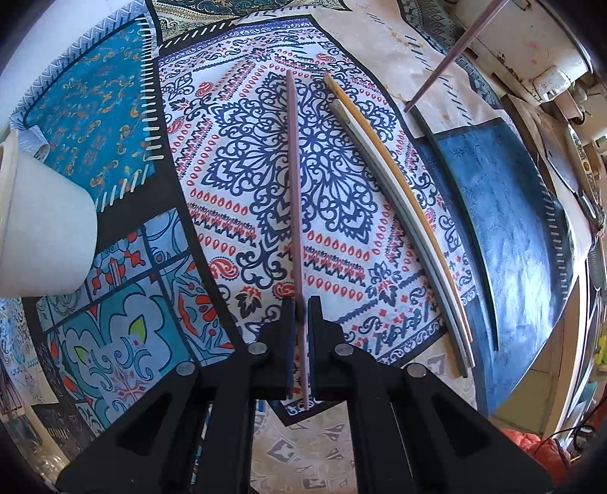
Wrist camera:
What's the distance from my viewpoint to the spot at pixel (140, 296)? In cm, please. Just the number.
11.4

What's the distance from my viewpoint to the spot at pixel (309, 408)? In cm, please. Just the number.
11.9

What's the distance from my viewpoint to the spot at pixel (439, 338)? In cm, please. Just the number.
13.6

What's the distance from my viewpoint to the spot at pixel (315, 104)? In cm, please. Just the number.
14.7

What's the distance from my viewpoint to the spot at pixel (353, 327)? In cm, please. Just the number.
12.9

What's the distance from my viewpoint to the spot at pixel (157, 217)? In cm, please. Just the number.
12.2

